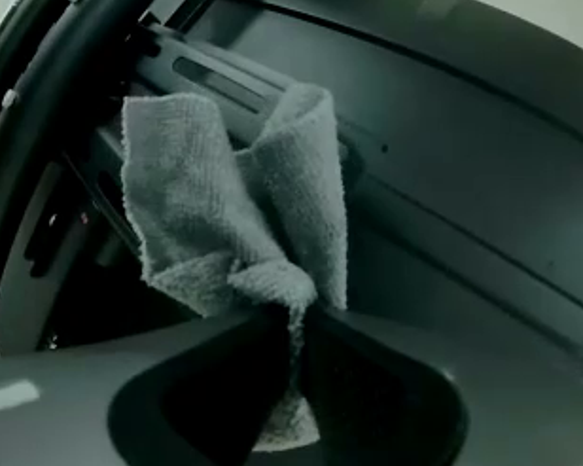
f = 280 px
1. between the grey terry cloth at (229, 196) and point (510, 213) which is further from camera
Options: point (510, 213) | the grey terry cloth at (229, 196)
point (510, 213)
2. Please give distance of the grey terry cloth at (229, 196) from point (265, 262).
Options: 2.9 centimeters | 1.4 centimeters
2.9 centimeters
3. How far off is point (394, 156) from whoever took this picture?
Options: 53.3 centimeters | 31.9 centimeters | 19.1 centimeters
19.1 centimeters
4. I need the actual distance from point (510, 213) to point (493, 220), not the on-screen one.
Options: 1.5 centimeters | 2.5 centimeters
1.5 centimeters
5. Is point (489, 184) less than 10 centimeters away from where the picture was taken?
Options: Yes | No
No
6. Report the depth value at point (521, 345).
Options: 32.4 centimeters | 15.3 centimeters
15.3 centimeters
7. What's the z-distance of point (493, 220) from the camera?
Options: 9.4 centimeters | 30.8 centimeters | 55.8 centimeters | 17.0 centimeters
17.0 centimeters
